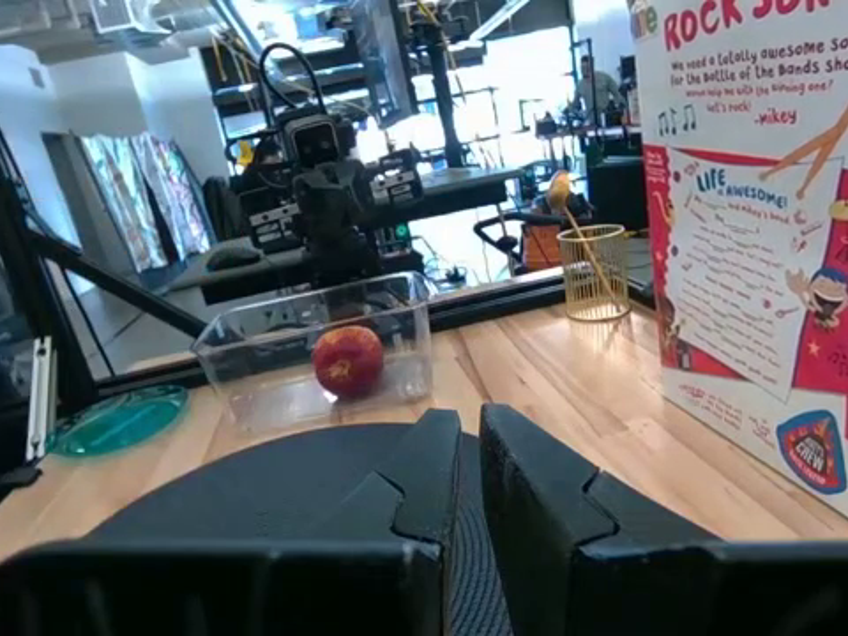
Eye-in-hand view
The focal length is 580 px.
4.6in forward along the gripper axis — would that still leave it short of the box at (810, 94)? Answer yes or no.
Yes.
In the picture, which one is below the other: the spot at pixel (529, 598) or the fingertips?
The spot at pixel (529, 598).
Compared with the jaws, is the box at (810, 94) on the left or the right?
Right.
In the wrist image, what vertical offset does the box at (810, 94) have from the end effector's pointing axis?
Up: 2.4in.
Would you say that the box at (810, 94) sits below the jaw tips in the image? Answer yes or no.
No.
